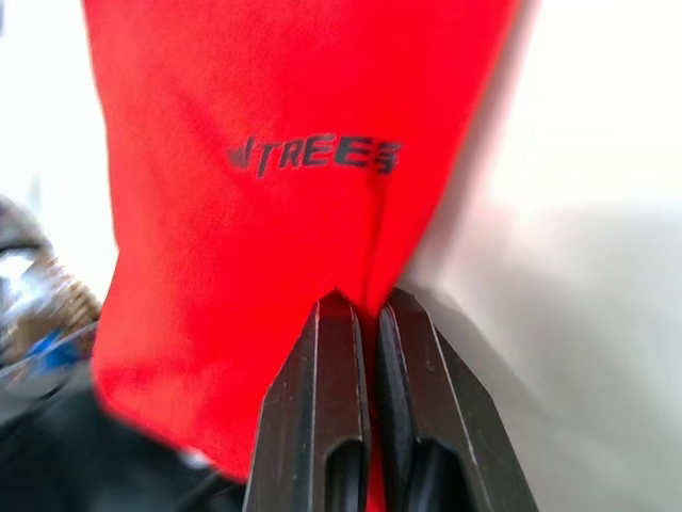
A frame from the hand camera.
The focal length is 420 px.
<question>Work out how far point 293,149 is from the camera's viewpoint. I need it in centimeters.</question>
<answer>Approx. 9.4 cm.</answer>
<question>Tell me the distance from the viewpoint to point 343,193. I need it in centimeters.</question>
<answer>Approx. 8.8 cm.</answer>
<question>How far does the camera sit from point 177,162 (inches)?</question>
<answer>Approx. 4.6 in.</answer>
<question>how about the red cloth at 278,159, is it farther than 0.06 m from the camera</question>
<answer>Yes.</answer>
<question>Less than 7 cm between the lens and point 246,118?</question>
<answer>No.</answer>
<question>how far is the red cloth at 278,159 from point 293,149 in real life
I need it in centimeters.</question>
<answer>Approx. 0.5 cm.</answer>
